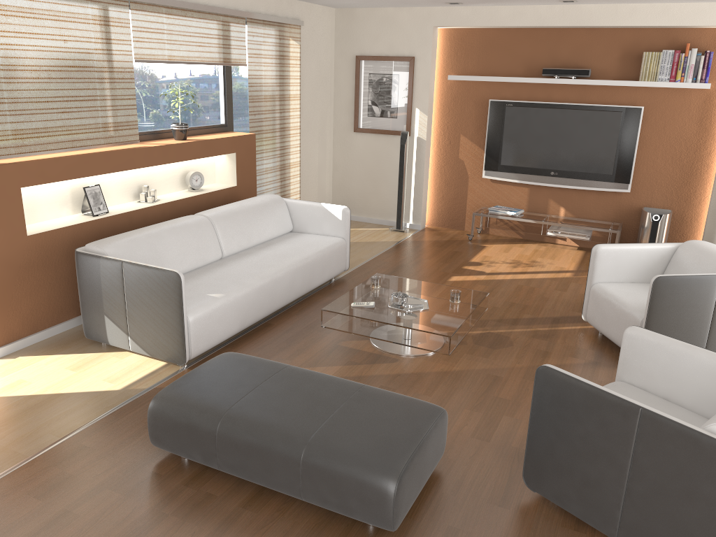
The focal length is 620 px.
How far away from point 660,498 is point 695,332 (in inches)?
81.1

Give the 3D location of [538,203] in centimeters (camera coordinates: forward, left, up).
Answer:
(709, -207, 75)

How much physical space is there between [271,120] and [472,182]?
2489mm

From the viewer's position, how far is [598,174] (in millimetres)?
6637

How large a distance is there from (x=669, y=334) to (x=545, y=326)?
947 mm

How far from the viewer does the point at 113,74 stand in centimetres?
454

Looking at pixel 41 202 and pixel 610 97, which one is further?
pixel 610 97

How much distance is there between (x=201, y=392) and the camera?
2.93 meters

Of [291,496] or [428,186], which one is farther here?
[428,186]

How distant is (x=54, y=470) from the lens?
2.89m

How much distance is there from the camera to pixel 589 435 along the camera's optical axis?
2479mm

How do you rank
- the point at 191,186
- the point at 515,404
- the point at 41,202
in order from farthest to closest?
the point at 191,186
the point at 41,202
the point at 515,404

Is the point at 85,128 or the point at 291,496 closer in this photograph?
the point at 291,496

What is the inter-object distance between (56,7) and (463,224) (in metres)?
4.92

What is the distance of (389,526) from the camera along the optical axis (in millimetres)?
2456

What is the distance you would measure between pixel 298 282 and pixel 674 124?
424cm

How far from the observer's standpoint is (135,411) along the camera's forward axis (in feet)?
11.1

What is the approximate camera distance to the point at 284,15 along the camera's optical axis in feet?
21.0

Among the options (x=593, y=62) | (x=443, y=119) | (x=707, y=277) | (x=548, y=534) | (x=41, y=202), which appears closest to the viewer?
(x=548, y=534)

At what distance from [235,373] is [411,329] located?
4.63 ft

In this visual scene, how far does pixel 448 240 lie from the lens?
7105mm

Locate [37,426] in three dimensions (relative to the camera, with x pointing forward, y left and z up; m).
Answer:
(3.23, 1.67, -0.82)

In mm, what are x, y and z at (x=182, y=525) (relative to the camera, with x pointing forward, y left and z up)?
(2565, 724, -1063)
